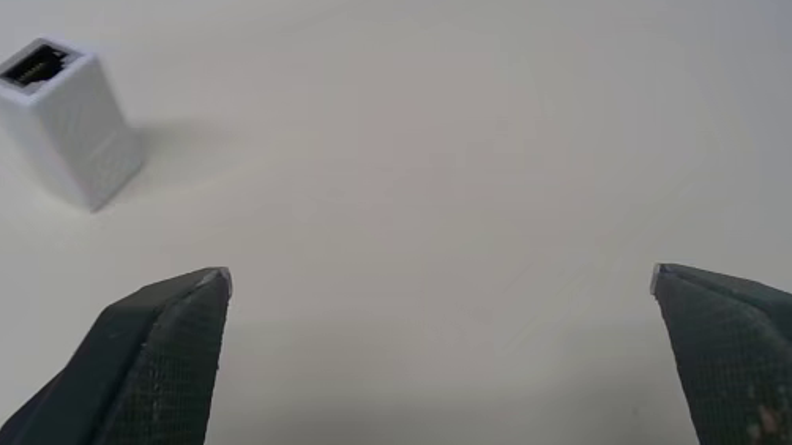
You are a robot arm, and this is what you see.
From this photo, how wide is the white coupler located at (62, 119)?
2.7 cm
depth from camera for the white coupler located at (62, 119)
14.0 cm
